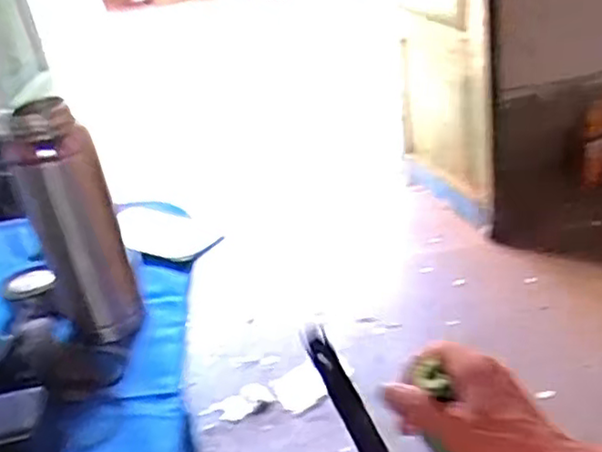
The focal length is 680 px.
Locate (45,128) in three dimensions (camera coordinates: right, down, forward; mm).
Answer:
(-210, -80, 559)

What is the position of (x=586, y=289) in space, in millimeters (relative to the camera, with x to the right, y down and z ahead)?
(647, 143, 1533)

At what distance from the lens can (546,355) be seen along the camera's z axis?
1.52 m

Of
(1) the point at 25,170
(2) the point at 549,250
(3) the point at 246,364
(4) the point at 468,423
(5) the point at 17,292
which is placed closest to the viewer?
(4) the point at 468,423

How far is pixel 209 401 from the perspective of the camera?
1.43 metres

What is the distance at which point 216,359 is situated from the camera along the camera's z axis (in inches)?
60.74

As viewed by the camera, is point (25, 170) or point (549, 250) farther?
point (549, 250)

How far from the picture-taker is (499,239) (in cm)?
170.5

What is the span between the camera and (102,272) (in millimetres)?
623

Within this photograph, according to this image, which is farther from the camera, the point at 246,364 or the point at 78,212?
the point at 246,364

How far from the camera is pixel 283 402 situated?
140.3 centimetres

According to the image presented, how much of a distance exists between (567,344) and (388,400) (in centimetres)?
115.2

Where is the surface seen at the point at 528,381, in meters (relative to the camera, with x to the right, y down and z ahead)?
(0.509, 0.347, 1.517)

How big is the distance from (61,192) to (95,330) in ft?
0.44

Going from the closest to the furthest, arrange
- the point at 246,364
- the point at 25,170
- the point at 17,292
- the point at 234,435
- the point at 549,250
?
the point at 25,170 < the point at 17,292 < the point at 234,435 < the point at 246,364 < the point at 549,250

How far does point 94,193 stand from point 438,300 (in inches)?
43.81

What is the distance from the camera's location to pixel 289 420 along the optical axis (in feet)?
4.34

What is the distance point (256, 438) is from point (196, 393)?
201 millimetres

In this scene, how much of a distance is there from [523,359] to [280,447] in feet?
2.01

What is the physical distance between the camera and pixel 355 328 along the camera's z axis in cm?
155.4

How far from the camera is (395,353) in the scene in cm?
149.4

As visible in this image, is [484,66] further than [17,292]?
Yes

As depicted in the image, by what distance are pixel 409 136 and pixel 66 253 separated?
150.4cm
